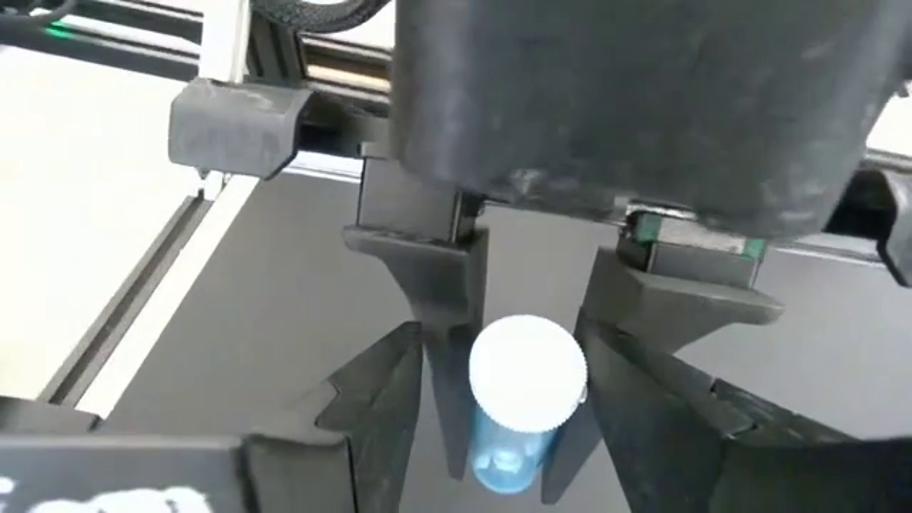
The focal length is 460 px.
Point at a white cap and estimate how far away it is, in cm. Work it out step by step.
Pixel: (527, 361)
Endpoints: (469, 374), (586, 374)
Size in pixels = 586 - 469 = 117 px
Actual size ≈ 2.5 cm
Depth = focal length × actual size / size in pixels = 460 × 2.5 / 117 = 9.8 cm
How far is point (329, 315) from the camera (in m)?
0.256
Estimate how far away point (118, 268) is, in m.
0.257
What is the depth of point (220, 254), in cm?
26.9
